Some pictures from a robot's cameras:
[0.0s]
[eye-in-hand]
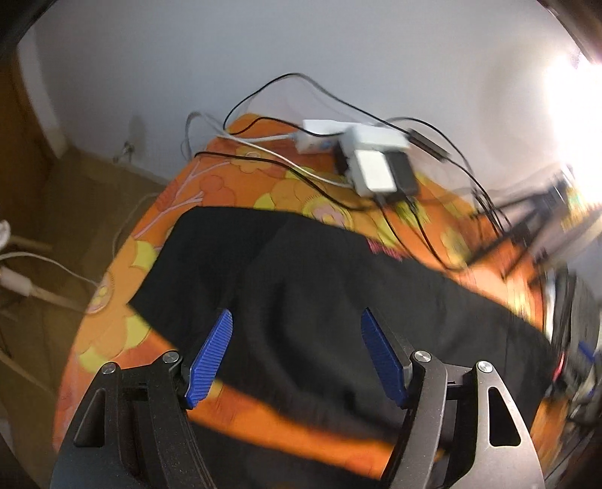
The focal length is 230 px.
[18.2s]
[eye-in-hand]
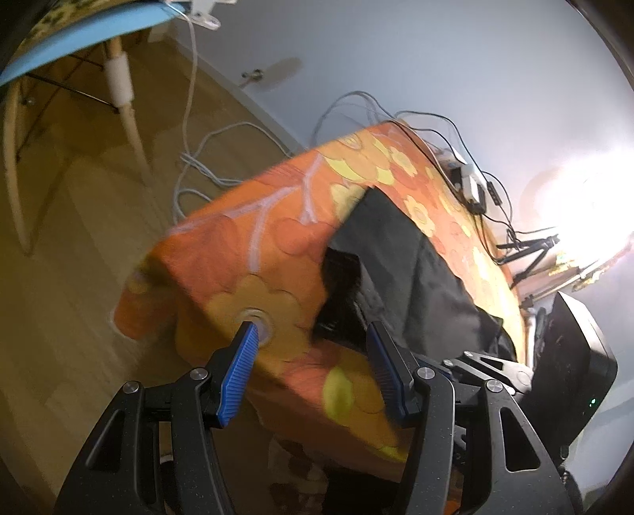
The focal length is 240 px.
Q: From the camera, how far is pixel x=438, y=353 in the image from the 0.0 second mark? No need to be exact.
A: 0.20 m
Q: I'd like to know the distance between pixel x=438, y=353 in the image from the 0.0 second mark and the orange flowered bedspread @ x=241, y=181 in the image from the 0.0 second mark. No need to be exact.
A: 0.30 m
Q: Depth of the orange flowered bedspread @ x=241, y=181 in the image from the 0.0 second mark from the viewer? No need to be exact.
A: 0.27 m
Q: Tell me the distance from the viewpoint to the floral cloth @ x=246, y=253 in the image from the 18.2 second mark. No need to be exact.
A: 0.16 m
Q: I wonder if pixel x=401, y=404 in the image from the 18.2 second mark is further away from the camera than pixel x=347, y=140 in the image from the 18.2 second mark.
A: No
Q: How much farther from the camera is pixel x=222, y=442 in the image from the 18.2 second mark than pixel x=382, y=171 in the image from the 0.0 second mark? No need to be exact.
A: 0.11 m
